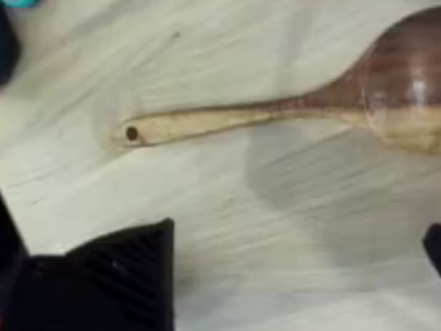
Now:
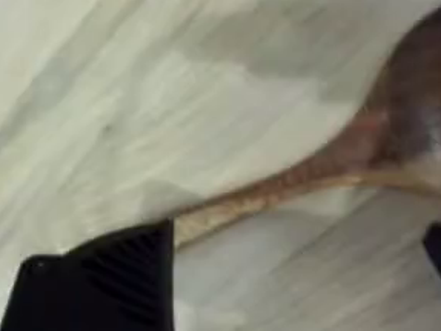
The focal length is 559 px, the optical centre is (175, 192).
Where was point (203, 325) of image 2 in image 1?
[207, 191]
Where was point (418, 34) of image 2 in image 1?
[401, 26]
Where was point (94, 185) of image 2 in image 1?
[157, 73]
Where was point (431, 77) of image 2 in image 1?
[400, 59]
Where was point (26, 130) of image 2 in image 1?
[119, 19]
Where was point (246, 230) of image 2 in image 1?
[254, 133]
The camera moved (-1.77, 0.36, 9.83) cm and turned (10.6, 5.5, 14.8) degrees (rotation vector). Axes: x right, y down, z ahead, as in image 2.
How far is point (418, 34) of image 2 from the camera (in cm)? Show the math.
In image 1: (401, 26)
Lens distortion: small
Without the rotation = (401, 26) rotated by (-10.6, -5.5, -14.8) degrees = (300, 95)
Disparity in x = 300 - 418 = -118 px
Pixels from centre = 300 - 175 = 125 px
Depth = (focal length * move right - pixels from centre * move ahead) / disparity = (559 * (-1.77) - 125 * 9.83) / (-118) = (-989.43 - 1228.75) / (-118) = -2218.18 / (-118) = 18.8 cm
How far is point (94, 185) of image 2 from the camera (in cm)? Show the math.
In image 1: (157, 73)
Lens distortion: small
Without the rotation = (157, 73) rotated by (-10.6, -5.5, -14.8) degrees = (88, 192)
Disparity in y = 192 - 185 = 7 px, too small to triangulate
Estimated depth ~ 26.3 cm
